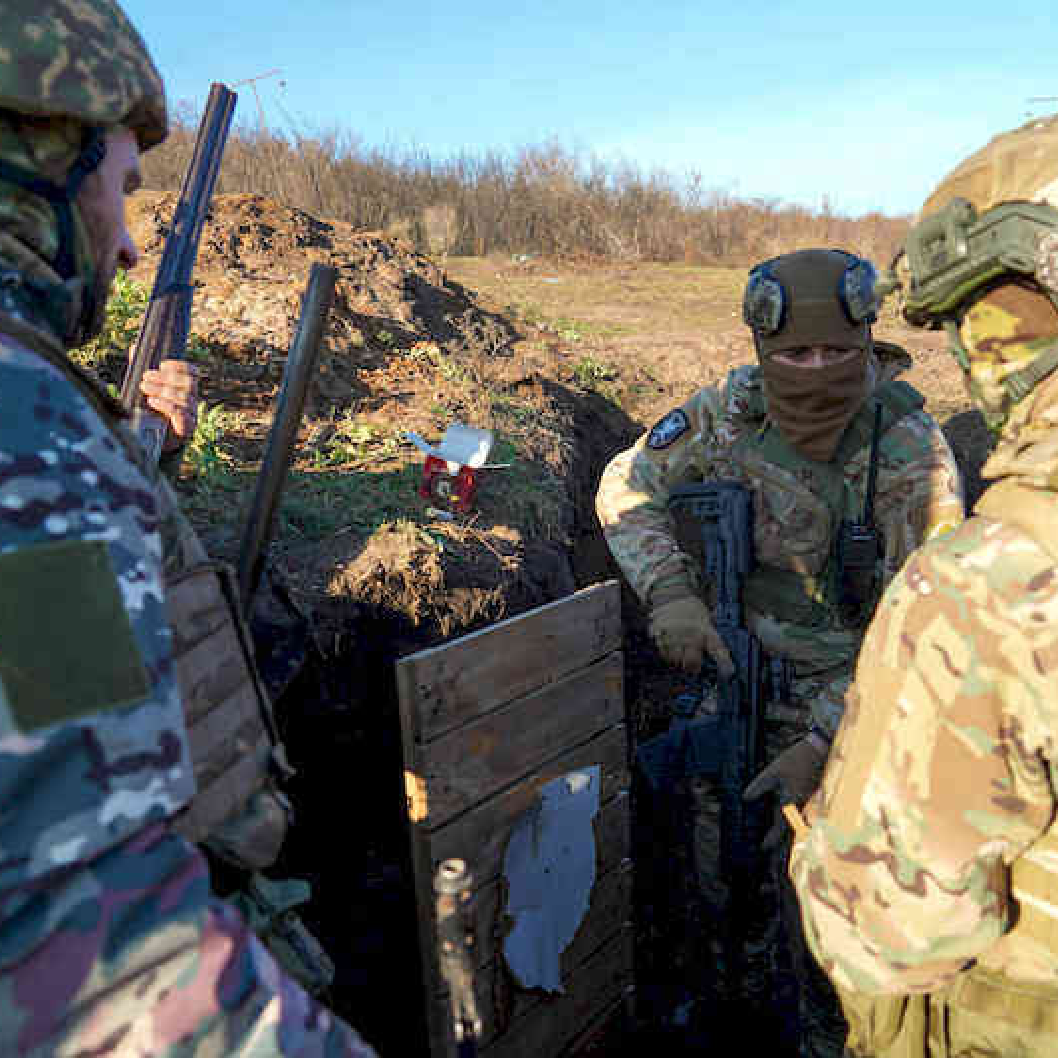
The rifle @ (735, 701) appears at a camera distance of 1.65 m.
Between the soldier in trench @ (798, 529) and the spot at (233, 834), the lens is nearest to the spot at (233, 834).
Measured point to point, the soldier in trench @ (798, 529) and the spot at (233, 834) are 1.03 m apart.
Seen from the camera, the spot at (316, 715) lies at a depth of 1.68 m.
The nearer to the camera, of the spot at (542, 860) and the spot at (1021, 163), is the spot at (1021, 163).
